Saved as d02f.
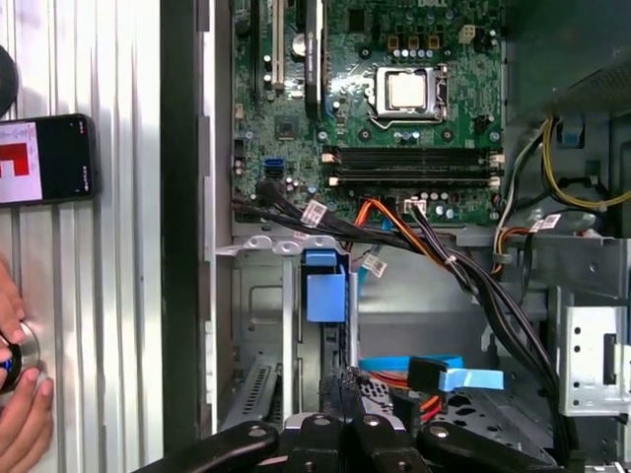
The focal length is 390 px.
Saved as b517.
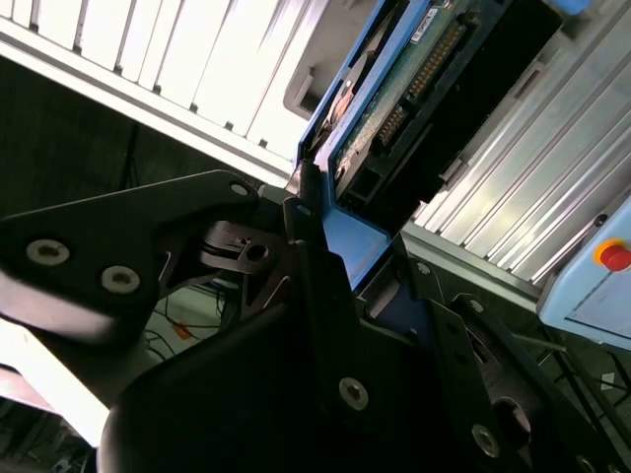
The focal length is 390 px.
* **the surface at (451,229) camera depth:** 47.9 cm
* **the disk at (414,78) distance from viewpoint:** 11.9 cm
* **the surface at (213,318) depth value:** 144.7 cm
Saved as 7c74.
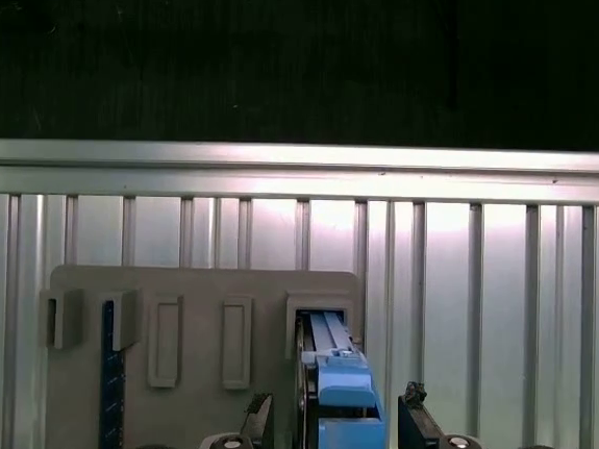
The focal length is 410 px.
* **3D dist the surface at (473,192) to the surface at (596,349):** 13.8 cm
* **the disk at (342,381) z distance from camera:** 12.8 cm
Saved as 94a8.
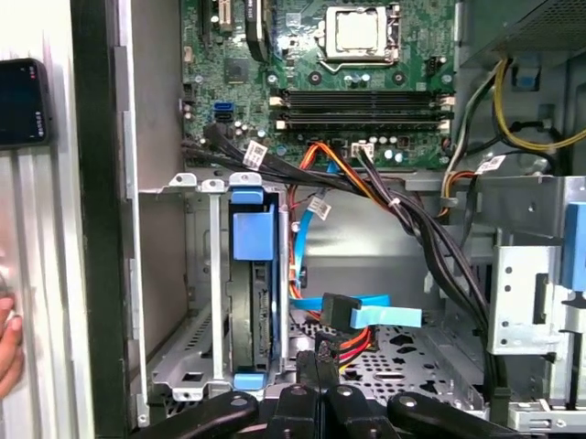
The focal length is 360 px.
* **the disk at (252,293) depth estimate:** 21.0 cm
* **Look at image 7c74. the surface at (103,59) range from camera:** 108.4 cm
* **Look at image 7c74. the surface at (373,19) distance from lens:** 109.1 cm
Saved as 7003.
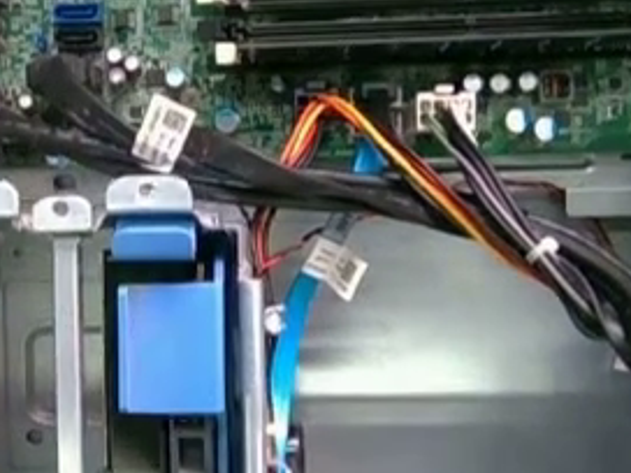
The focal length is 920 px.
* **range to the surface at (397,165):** 27.9 cm
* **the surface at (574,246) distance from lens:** 27.8 cm
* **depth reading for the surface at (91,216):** 18.1 cm
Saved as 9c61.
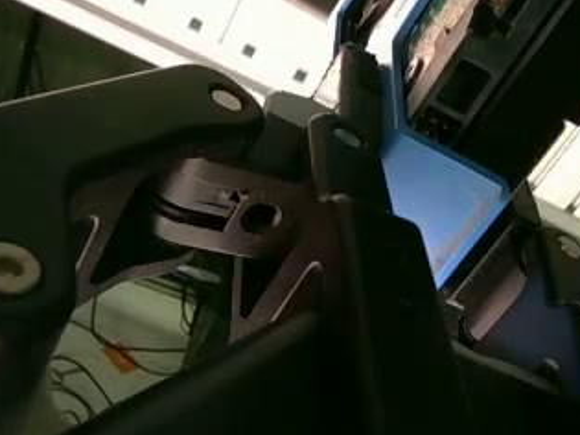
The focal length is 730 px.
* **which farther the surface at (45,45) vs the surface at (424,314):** The surface at (45,45)
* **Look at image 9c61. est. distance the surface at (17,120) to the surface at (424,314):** 5.4 cm
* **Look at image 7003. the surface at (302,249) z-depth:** 29.3 cm
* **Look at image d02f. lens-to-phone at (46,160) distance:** 36.0 cm
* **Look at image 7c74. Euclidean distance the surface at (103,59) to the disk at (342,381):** 118.7 cm
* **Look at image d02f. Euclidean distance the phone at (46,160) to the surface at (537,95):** 43.4 cm
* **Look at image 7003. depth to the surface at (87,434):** 18.9 cm
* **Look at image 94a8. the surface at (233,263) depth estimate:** 20.4 cm
